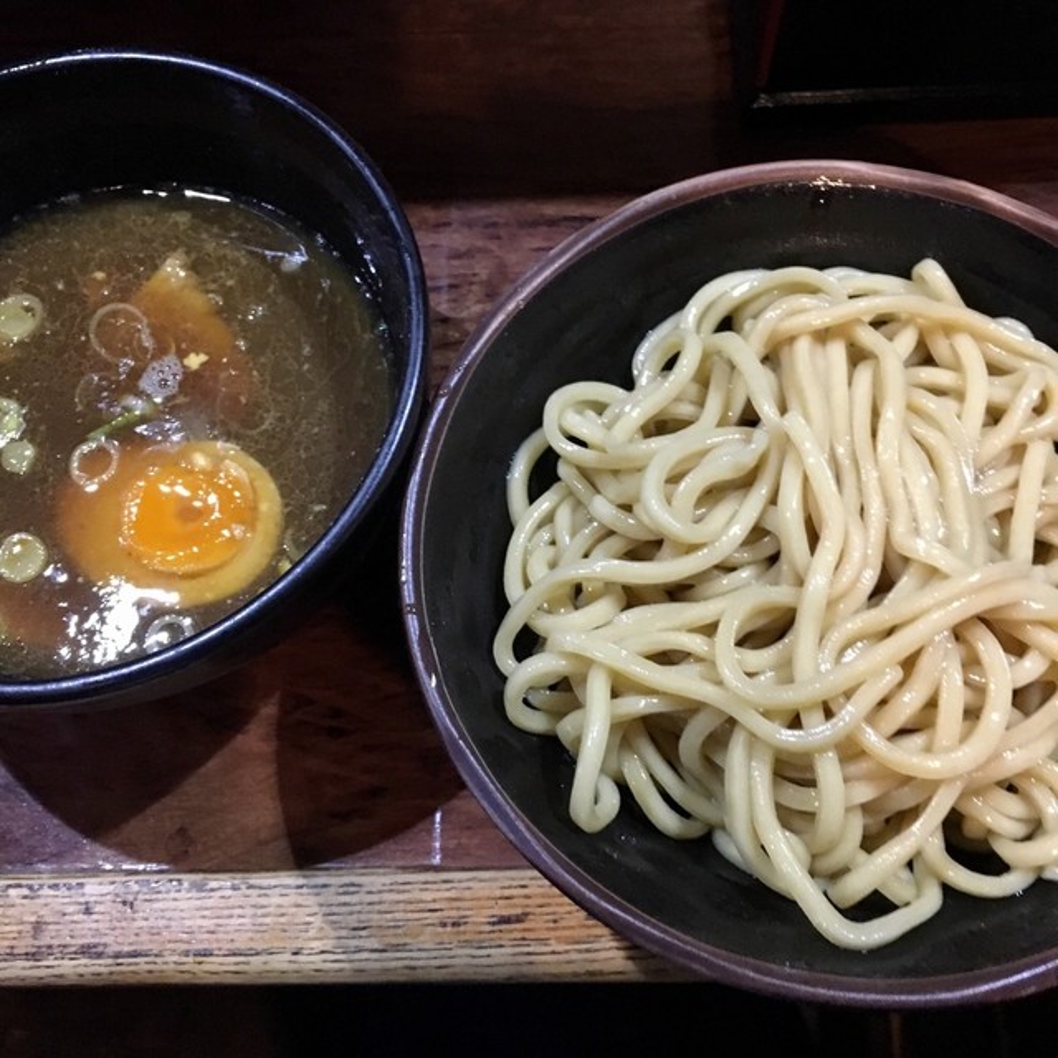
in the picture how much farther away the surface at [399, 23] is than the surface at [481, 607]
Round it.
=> 3 in
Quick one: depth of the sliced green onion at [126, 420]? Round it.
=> 16 in
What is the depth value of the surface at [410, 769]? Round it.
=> 15 in
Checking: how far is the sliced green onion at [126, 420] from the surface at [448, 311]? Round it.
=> 3 in
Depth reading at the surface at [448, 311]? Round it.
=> 17 in
